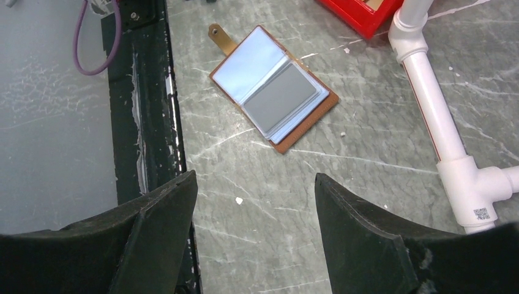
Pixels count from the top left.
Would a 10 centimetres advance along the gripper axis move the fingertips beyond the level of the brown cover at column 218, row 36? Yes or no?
no

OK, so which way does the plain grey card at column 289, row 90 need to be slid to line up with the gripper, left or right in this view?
left

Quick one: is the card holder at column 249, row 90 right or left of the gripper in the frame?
left

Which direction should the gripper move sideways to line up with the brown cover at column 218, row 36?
left

